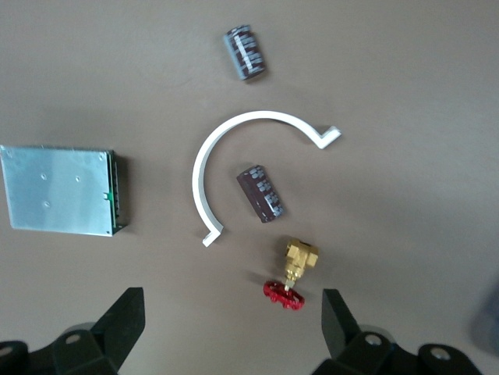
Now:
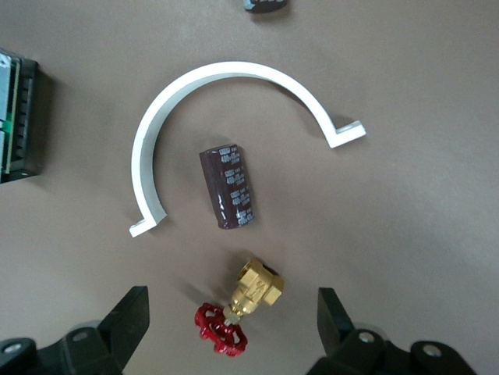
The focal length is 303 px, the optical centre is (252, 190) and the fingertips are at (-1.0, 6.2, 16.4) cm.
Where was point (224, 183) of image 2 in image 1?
[258, 191]
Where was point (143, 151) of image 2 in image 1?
[199, 186]
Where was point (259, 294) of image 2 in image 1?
[303, 261]
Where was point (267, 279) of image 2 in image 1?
[305, 249]
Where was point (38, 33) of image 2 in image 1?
[110, 131]
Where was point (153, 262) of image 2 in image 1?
[223, 264]
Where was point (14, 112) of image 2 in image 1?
[112, 186]
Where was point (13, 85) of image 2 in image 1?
[109, 169]
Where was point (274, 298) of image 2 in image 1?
[314, 261]
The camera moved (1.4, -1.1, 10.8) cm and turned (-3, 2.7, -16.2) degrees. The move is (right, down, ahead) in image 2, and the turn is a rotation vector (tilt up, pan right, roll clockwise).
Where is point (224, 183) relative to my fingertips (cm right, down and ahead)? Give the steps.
Same point in image 1: (258, 191)
Lens distortion: small
With the camera's turn undone = (258, 191) rotated by (3, -2.7, 16.2) degrees = (246, 175)
Shift in x = 246 - 224 = 22 px
Pixels from centre = 246 - 252 = -6 px
Depth = (focal length * move right - pixels from centre * move ahead) / shift = (303 * 1.4 - (-6) * 10.8) / 22 = (424.2 - (-64.8)) / 22 = 489 / 22 = 22.2 cm
Right of the camera = (x - centre x) * depth / focal length = (224 - 252) * 22.2 / 303 = -2.1 cm
Down from the camera = (y - centre y) * depth / focal length = (183 - 190) * 22.2 / 303 = -0.5 cm
From the fingertips = (right, down, depth) - fingertips = (-2.1, -0.5, 22.2) - (-1.0, 6.2, 16.4) = (-1.1, -6.7, 5.8) cm
Between the fingers? no
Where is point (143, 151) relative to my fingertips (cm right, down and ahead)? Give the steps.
Same point in image 1: (199, 186)
Lens distortion: small
With the camera's turn undone = (199, 186) rotated by (3, -2.7, 16.2) degrees = (190, 153)
Shift in x = 190 - 143 = 47 px
Pixels from centre = 190 - 252 = -62 px
Depth = (focal length * move right - pixels from centre * move ahead) / shift = (303 * 1.4 - (-62) * 10.8) / 47 = (424.2 - (-669.6)) / 47 = 1093.8 / 47 = 23.3 cm
Right of the camera = (x - centre x) * depth / focal length = (143 - 252) * 23.3 / 303 = -8.4 cm
Down from the camera = (y - centre y) * depth / focal length = (151 - 190) * 23.3 / 303 = -3.0 cm
From the fingertips = (right, down, depth) - fingertips = (-8.4, -3.0, 23.3) - (-1.0, 6.2, 16.4) = (-7.4, -9.2, 6.9) cm
Between the fingers? no
